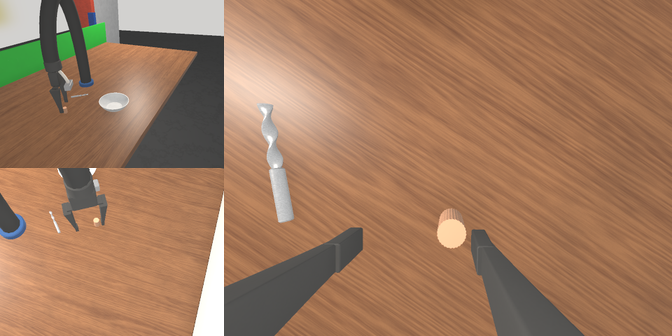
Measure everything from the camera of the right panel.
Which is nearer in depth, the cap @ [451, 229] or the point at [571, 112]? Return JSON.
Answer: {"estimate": "cap @ [451, 229]"}
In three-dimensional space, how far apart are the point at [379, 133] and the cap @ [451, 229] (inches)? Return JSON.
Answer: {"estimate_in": 3.6}
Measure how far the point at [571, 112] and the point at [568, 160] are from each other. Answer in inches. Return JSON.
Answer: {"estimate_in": 1.5}
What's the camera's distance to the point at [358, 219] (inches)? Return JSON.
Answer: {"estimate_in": 5.0}
